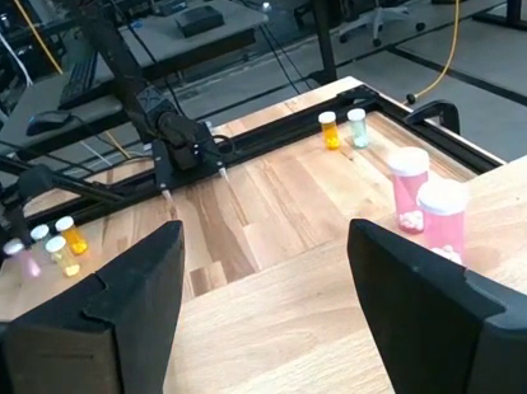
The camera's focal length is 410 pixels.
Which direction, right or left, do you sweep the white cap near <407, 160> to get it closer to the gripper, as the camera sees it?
Left
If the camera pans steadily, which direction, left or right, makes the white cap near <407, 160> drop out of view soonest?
Left
